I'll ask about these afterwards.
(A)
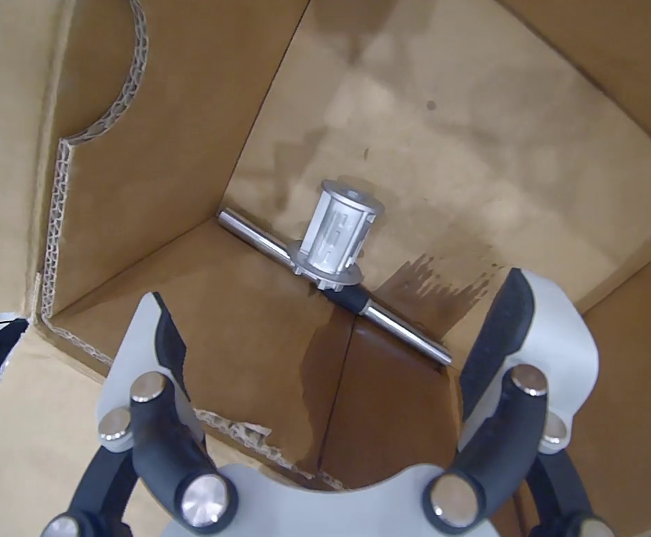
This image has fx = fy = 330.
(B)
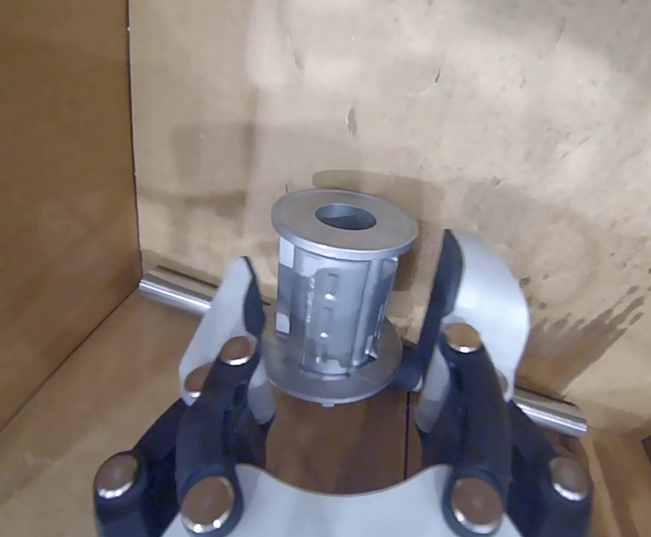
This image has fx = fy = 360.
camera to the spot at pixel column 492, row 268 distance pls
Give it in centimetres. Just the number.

9.9

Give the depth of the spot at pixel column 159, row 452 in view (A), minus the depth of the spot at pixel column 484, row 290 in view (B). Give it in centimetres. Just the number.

-2.6

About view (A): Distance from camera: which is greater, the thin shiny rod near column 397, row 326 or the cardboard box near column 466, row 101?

thin shiny rod

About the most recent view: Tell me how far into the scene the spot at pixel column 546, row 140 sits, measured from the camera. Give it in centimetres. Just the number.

10.7

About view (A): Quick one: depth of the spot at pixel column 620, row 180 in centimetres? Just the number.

19.9

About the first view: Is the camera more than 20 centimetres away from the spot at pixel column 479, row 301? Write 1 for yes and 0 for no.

1

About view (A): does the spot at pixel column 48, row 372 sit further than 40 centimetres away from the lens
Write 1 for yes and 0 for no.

0

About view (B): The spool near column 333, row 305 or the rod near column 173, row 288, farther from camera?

rod

